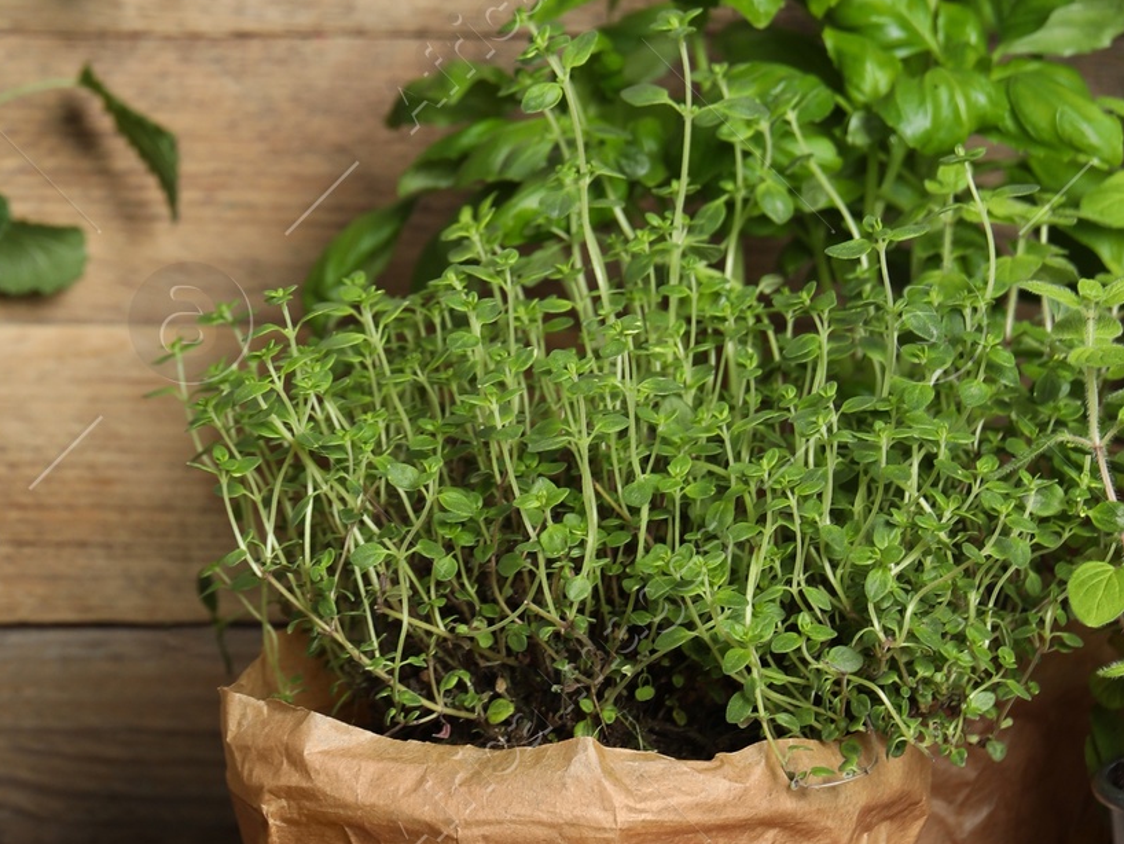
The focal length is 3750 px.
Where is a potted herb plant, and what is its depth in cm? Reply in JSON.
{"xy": [606, 723], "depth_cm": 73.4}
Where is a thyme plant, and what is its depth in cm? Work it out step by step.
Location: (660, 462)
Endpoints: (198, 448), (1088, 476)
Span in the image = √((1088 − 198)² + (476 − 448)²) = 890 px
Physical span ≈ 17.7 cm
Depth = focal length × physical span / span in the image = 3750 × 17.7 / 890 = 74.6 cm
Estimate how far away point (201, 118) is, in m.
0.96
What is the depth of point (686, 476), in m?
0.73
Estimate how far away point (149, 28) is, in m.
0.96
